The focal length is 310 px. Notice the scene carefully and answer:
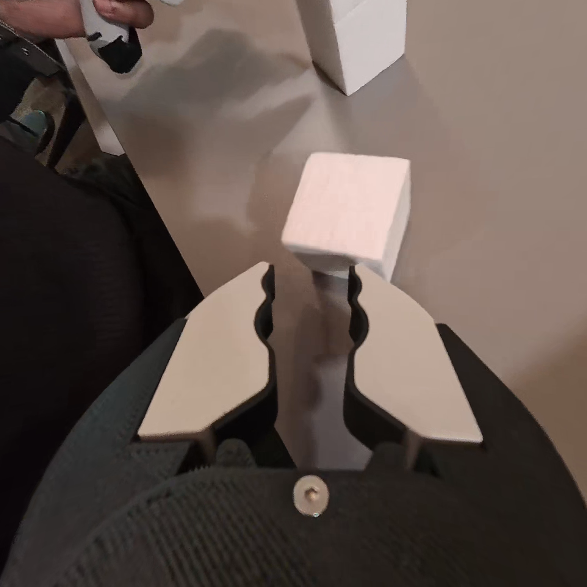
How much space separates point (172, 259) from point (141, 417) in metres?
0.220

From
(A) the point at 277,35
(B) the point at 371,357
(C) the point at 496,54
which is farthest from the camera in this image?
(A) the point at 277,35

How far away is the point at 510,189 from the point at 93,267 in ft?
0.930

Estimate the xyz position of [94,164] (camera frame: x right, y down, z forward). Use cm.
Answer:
(-22.3, -14.6, 35.5)

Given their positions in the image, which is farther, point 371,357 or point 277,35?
point 277,35

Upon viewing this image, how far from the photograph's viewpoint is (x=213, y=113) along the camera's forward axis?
24.2 centimetres

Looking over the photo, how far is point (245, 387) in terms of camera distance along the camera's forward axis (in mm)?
75

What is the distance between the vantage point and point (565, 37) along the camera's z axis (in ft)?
0.548

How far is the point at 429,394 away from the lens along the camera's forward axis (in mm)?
71

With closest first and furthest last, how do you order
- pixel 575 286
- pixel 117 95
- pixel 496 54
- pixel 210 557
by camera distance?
pixel 210 557 → pixel 575 286 → pixel 496 54 → pixel 117 95

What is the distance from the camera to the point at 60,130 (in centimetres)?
121.0

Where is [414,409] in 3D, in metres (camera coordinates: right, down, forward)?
(0.028, 0.026, 0.068)

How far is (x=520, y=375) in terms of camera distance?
0.144 meters

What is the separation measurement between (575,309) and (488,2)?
8.06 inches

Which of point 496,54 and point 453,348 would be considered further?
point 496,54

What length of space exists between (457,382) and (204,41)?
32.6 cm

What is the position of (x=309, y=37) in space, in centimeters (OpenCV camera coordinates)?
(1.1, -17.3, 20.0)

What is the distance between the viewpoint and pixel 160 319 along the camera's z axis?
10.17 inches

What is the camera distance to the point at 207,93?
9.80 inches

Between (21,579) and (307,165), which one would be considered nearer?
(21,579)

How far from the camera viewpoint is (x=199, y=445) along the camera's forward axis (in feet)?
0.214

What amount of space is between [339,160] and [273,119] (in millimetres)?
108

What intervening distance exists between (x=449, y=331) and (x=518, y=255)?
103mm
